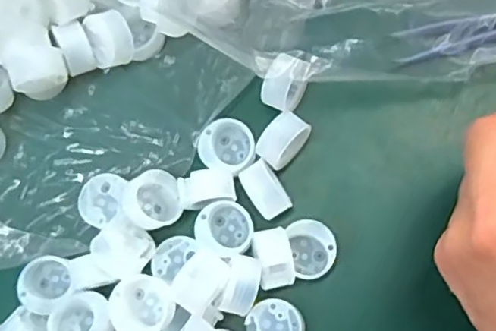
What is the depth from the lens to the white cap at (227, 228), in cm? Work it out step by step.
Edges: (193, 228), (253, 228)
Physical span parallel to the image plane ≈ 2.9 cm
Span in the image = 253 - 193 = 60 px
Focal length ≈ 610 px
Depth = focal length * physical span / span in the image = 610 * 2.9 / 60 = 29.5 cm
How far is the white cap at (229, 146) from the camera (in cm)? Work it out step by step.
Edges: (197, 146), (255, 146)
Physical span parallel to the image plane ≈ 2.9 cm
Span in the image = 255 - 197 = 58 px
Depth = focal length * physical span / span in the image = 610 * 2.9 / 58 = 30.5 cm
